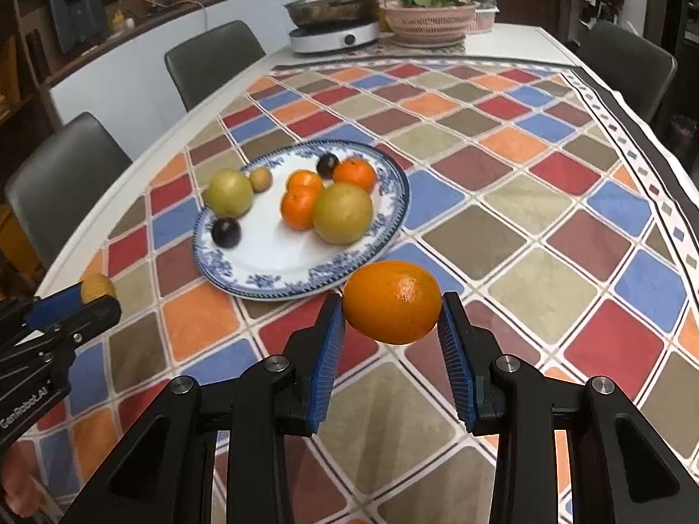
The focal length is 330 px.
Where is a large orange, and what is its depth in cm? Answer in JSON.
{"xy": [390, 299], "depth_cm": 10.5}
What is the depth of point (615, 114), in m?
0.429
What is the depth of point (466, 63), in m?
0.617
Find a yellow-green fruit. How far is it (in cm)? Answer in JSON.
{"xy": [343, 213], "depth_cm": 24.9}
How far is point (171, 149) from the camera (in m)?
0.466
